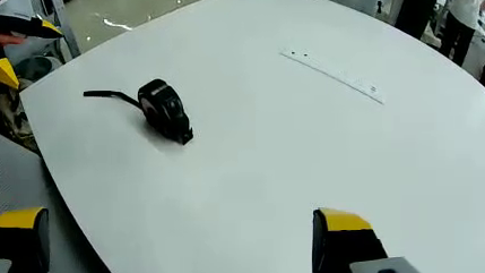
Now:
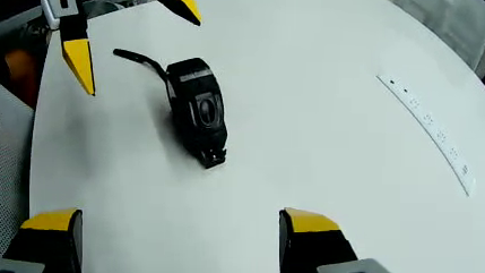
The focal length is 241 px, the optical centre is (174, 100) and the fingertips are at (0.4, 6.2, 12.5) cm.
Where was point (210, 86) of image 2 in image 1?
[171, 92]
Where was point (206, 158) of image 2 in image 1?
[180, 138]
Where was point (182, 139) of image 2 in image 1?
[161, 133]
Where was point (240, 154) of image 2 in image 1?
[204, 131]
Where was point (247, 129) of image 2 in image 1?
[205, 117]
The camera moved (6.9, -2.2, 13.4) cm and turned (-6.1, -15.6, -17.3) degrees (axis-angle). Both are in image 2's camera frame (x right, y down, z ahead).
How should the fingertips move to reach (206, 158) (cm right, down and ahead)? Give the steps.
Same point in image 1: (180, 138)
Lens distortion: small
Corrected for the turn = (180, 138) rotated by (6.1, 15.6, 17.3) degrees = (238, 123)
Shift in y = 123 - 158 = -35 px
Pixels from centre = 123 - 100 = 23 px
Depth = (focal length × move down - pixels from centre × move ahead) / shift = (241 × (-2.2) - 23 × 13.4) / (-35) = (-530.2 - 308.2) / (-35) = -838.4 / (-35) = 24.0 cm
Right of the camera ≈ 3.2 cm
Down from the camera ≈ 5.9 cm
Offset = (right, down, depth) - fingertips = (3.2, 5.9, 24.0) - (0.4, 6.2, 12.5) = (2.8, -0.3, 11.5) cm
Between the fingers? no
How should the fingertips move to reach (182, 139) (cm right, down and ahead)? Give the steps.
Same point in image 1: (161, 133)
Lens distortion: small
Corrected for the turn = (161, 133) rotated by (6.1, 15.6, 17.3) degrees = (221, 112)
Shift in x = 221 - 182 = 39 px
Pixels from centre = 221 - 174 = 47 px
Depth = (focal length × move right - pixels from centre × move ahead) / shift = (241 × 6.9 - 47 × 13.4) / 39 = (1662.9 - 629.8) / 39 = 1033.1 / 39 = 26.5 cm
Right of the camera = (x - centre x) × depth / focal length = (182 - 174) × 26.5 / 241 = 0.9 cm
Down from the camera = (y - centre y) × depth / focal length = (139 - 100) × 26.5 / 241 = 4.3 cm
Offset = (right, down, depth) - fingertips = (0.9, 4.3, 26.5) - (0.4, 6.2, 12.5) = (0.5, -1.9, 14.0) cm
Between the fingers? no
